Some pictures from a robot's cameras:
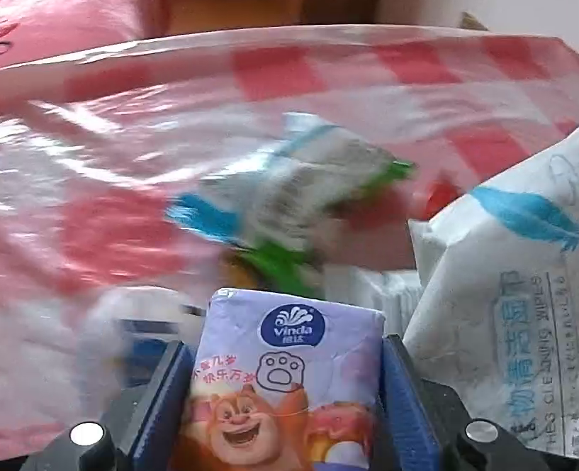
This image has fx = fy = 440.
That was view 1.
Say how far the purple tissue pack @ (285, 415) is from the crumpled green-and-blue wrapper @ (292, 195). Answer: 9.2 centimetres.
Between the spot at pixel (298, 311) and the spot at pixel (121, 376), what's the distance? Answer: 7.2 centimetres.
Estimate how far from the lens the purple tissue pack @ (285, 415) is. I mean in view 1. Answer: 9.8 centimetres.
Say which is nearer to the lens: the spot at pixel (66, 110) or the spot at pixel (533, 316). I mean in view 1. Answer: The spot at pixel (533, 316).
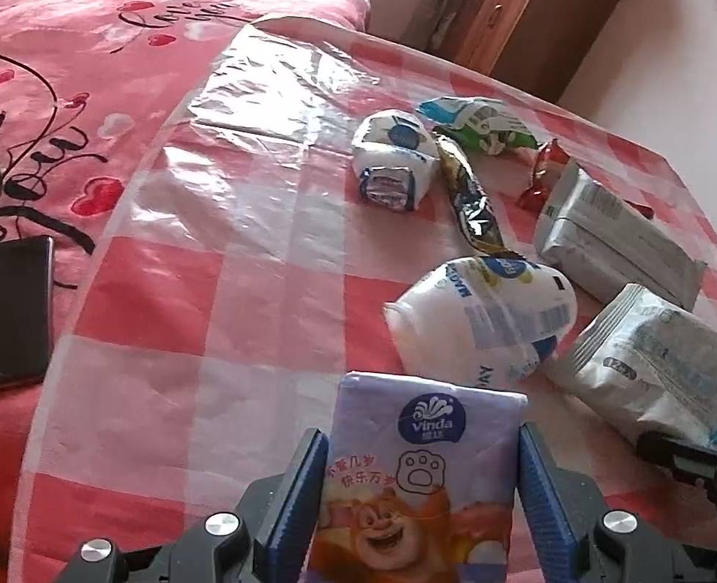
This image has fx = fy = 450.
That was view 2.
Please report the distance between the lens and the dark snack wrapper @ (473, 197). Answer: 24.6 centimetres.
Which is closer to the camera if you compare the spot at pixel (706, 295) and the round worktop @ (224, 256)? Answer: The round worktop @ (224, 256).
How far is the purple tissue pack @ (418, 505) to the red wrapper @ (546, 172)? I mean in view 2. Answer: 28.6 centimetres.
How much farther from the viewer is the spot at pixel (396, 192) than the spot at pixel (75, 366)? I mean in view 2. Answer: 10.5 centimetres.
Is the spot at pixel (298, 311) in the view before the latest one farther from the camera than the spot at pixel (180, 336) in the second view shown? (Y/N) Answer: N.
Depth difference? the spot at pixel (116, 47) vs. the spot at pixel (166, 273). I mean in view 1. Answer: 9.3 centimetres.
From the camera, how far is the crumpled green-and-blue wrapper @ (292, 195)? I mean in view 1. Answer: 16.9 centimetres.
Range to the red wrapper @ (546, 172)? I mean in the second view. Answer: 31.2 centimetres.
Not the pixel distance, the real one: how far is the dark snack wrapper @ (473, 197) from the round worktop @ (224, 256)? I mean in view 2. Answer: 13.9 centimetres.
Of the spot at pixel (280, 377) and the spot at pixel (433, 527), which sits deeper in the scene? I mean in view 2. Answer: The spot at pixel (280, 377).
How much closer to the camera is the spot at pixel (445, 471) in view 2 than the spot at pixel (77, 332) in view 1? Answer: 5.8 centimetres.
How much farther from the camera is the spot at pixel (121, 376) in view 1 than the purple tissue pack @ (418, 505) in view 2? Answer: 3.7 centimetres.
